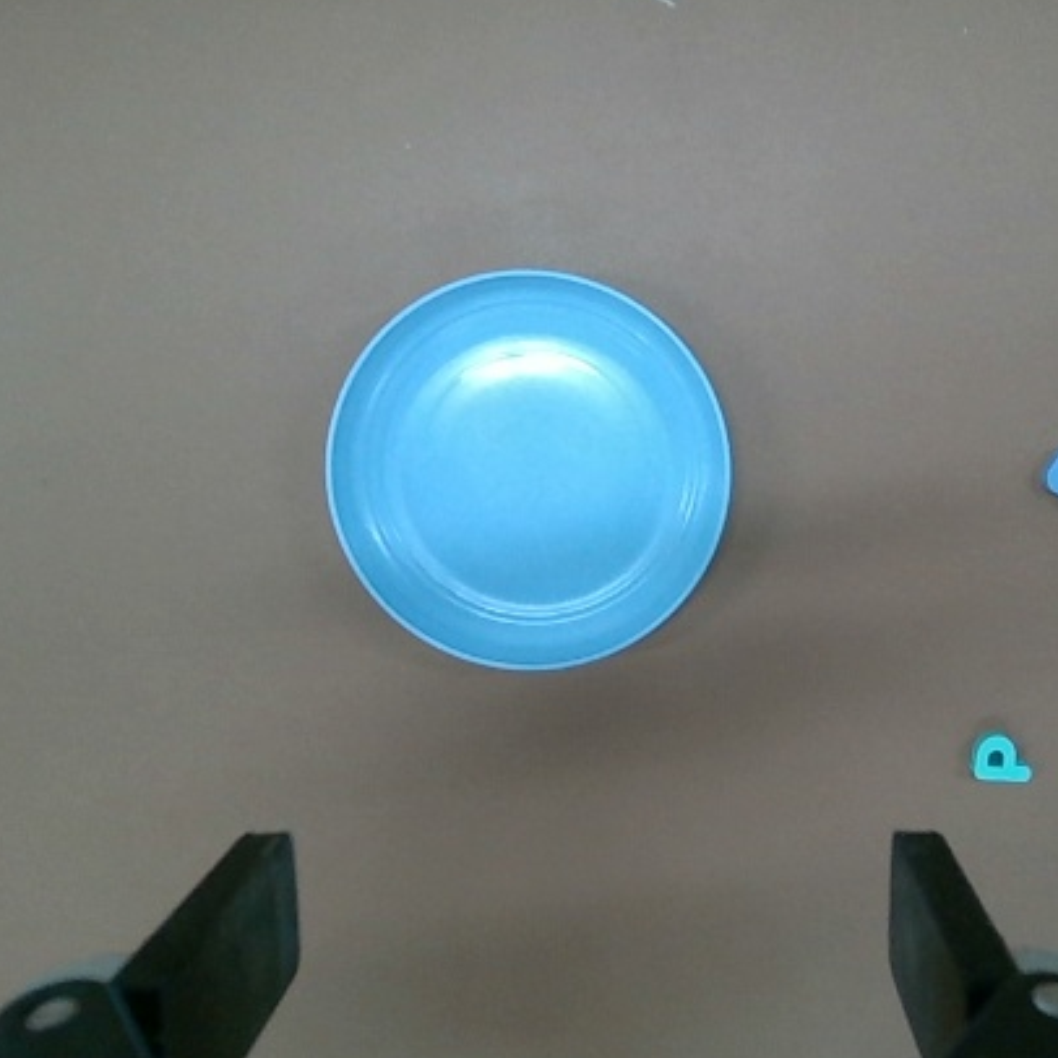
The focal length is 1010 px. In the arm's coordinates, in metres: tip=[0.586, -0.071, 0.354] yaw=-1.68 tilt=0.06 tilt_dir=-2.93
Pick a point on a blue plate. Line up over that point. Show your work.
Blue plate: at (532, 459)
Spot straight below the gripper: (626, 494)
Offset right in the picture ≈ -0.047 m
Offset up in the picture ≈ 0.019 m
Picture right, in the arm's axes = (cos(yaw), sin(yaw)) = (cos(-1.68), sin(-1.68)) = (-0.109, -0.994)
Picture up, in the arm's axes = (-sin(yaw), cos(yaw)) = (0.994, -0.109)
Move = offset right × picture right + offset up × picture up = -0.047 × (-0.109, -0.994) + 0.019 × (0.994, -0.109) = (0.024, 0.045) m
Goal = tip + move = (0.586, -0.071) + (0.024, 0.045) = (0.610, -0.026) m
Distance to move = √(0.024² + 0.045²) = 0.051 m
Lined up already (within 0.02 m)? 0.051 ≥ 0.02, so no
